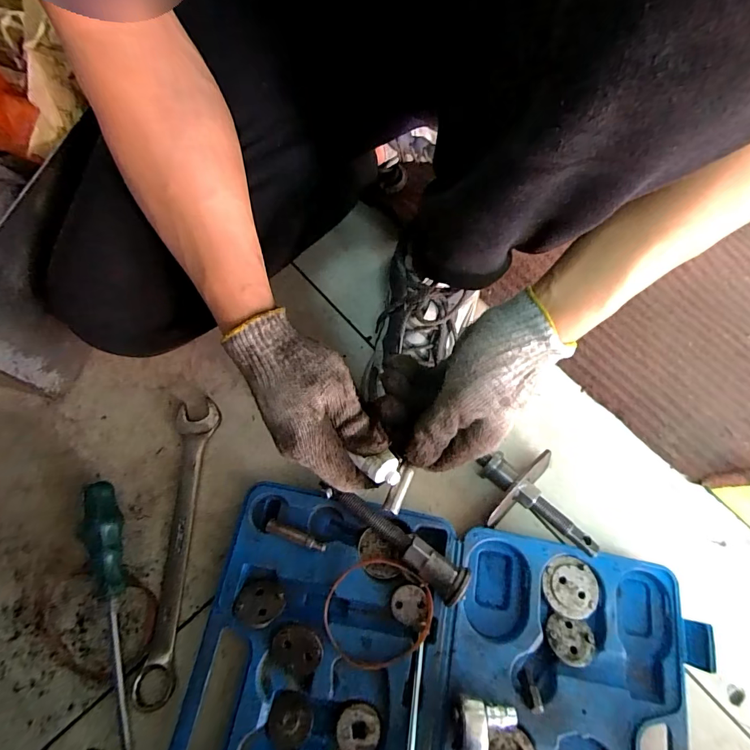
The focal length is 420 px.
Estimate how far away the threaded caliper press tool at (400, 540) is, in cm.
37.1
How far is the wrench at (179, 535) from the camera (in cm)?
38.1
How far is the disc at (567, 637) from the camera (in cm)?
36.2
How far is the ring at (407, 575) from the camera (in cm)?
34.5
